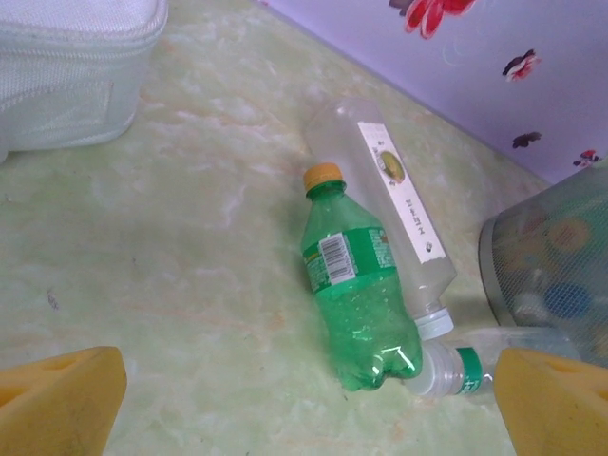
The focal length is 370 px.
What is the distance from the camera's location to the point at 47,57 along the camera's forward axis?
15.8 centimetres

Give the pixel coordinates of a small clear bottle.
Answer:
[454, 370]

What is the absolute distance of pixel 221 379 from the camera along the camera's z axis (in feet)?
0.724

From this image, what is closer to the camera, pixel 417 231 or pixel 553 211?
pixel 417 231

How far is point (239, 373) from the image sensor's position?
0.748 feet

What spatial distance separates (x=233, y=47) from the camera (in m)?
0.345

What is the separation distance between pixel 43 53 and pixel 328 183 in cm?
18.2

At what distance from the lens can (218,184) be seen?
275 mm

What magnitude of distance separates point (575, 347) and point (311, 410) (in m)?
0.265

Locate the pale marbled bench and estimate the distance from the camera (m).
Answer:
(189, 285), 0.234 m

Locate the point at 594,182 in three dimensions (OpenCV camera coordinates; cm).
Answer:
(26.9, -4.2, 34.3)

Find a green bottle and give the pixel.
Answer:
[351,285]

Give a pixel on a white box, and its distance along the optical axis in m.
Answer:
[66, 76], 0.172 m

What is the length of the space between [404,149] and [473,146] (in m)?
0.164

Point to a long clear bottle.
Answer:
[385,180]

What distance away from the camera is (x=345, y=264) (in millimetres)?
239

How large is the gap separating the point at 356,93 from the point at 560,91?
12.18 inches

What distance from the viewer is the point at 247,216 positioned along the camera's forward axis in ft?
0.911

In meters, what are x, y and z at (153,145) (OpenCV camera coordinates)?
(-0.105, -0.057, 0.260)

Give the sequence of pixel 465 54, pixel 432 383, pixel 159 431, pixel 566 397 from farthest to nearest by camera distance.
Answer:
pixel 465 54, pixel 432 383, pixel 159 431, pixel 566 397

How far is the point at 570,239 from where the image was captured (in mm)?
341

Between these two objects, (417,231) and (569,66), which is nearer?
(417,231)
